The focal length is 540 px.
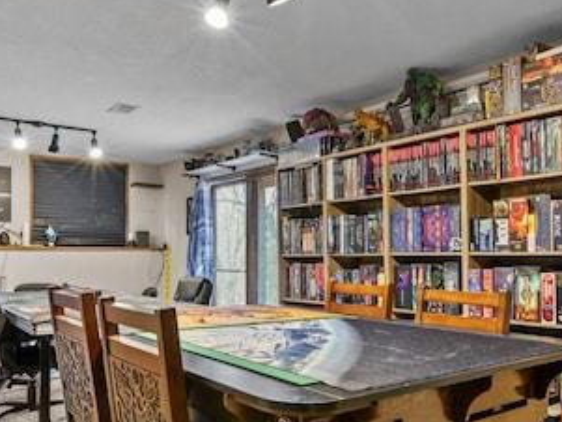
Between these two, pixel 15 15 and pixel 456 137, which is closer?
pixel 15 15

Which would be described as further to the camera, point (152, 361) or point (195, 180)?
point (195, 180)

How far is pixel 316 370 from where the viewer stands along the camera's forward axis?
126cm

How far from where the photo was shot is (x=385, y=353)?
1.50 m

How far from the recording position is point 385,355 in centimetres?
147

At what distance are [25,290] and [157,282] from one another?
2.09 meters

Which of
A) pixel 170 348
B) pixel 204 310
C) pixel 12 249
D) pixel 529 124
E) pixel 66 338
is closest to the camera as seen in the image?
pixel 170 348

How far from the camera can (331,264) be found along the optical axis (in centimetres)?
414

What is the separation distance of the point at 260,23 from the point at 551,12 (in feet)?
4.69

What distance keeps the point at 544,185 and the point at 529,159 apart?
30 centimetres

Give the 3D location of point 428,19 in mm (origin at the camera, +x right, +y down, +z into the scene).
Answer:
(732, -954, 2888)

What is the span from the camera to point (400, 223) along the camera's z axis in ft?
12.0

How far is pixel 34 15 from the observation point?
2.69 m

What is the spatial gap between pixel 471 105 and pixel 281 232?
72.9 inches

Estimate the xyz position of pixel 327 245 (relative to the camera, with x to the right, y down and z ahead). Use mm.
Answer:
(338, 270, 4105)

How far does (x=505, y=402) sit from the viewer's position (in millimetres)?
1533

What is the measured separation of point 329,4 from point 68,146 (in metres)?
3.90

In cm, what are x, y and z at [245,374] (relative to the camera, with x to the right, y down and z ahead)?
(-9, 38, 124)

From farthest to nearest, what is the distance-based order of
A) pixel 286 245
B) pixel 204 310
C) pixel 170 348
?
pixel 286 245 → pixel 204 310 → pixel 170 348

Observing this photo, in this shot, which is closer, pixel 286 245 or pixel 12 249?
pixel 286 245

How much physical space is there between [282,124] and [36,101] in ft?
6.75

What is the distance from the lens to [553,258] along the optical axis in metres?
3.21

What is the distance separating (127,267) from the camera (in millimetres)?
6513
